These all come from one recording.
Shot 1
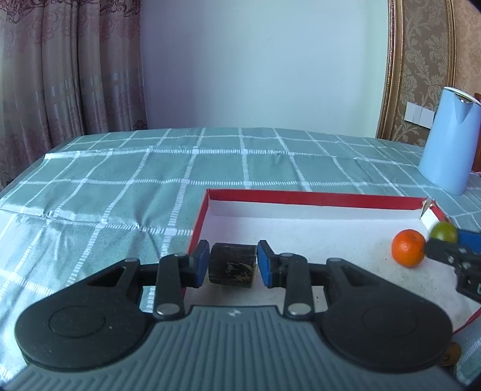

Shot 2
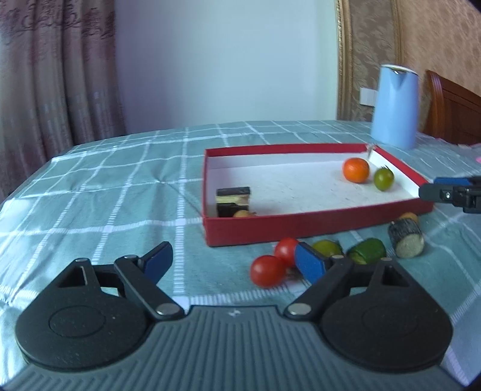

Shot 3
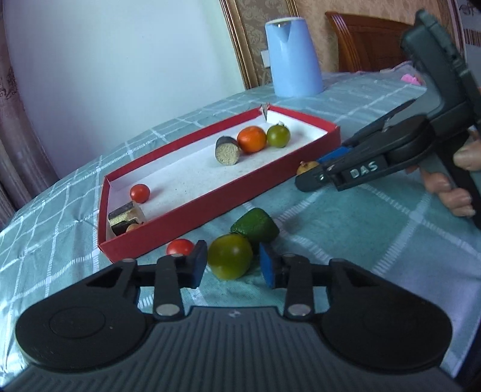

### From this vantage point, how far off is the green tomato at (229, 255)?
14.0 cm

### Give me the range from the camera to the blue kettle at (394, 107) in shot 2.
46.6 cm

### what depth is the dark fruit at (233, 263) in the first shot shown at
14.3 cm

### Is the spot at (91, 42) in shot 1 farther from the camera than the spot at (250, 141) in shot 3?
yes

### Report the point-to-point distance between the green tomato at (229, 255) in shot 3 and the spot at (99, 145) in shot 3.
123.8 cm

